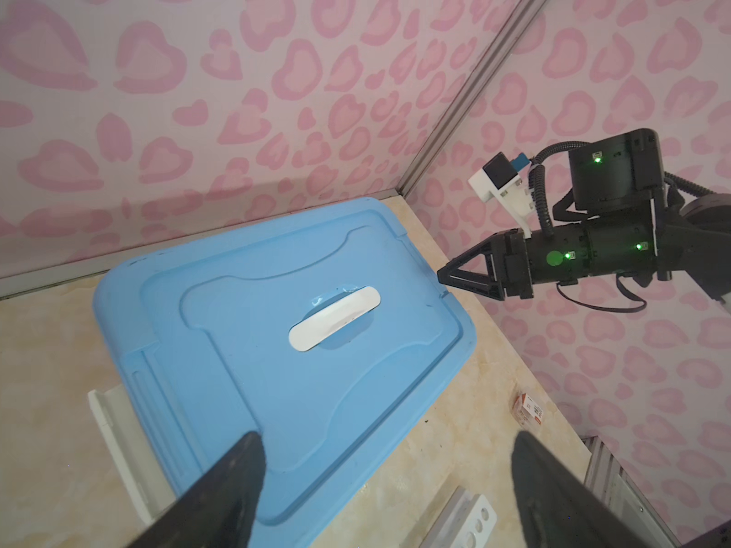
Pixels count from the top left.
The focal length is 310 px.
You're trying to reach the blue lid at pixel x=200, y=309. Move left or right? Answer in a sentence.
In this image, the blue lid at pixel x=200, y=309 sits on the gripper's left.
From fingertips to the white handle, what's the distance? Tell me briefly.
The white handle lies roughly 0.212 meters from the fingertips.
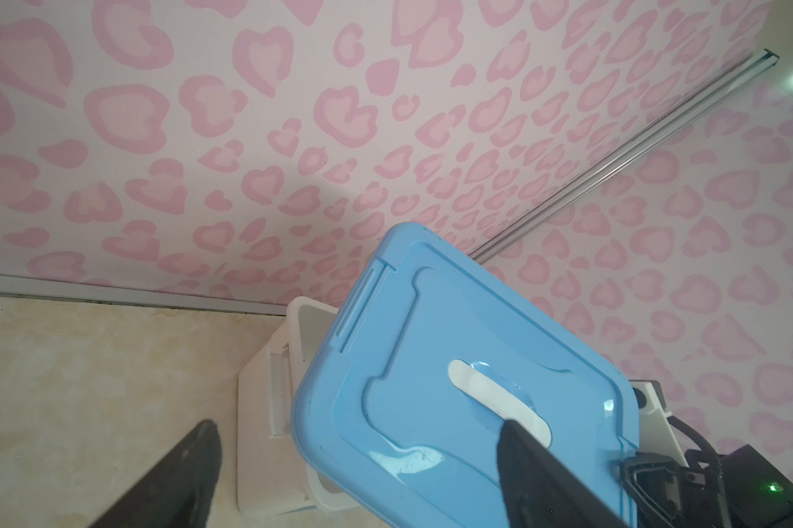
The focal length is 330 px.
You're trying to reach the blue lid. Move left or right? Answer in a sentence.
In this image, the blue lid sits on the gripper's right.
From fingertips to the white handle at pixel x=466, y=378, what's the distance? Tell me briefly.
The white handle lies roughly 0.240 meters from the fingertips.
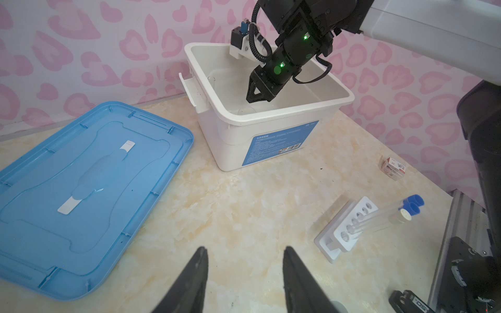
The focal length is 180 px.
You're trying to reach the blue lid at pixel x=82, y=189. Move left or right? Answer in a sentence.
In this image, the blue lid at pixel x=82, y=189 sits on the gripper's left.
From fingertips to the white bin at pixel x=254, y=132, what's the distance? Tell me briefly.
The white bin lies roughly 0.237 meters from the fingertips.
